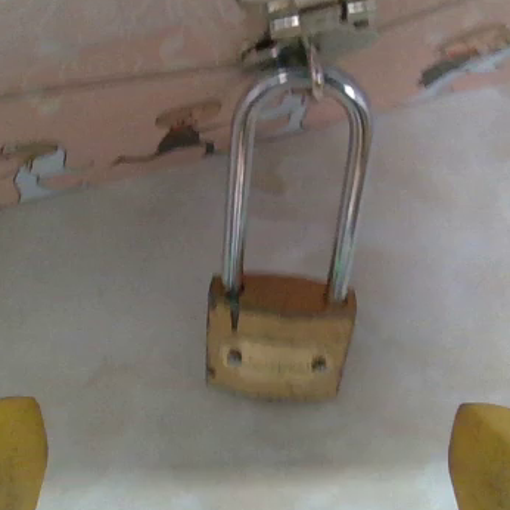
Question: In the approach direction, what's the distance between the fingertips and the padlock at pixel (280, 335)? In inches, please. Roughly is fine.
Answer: It's 1 in.

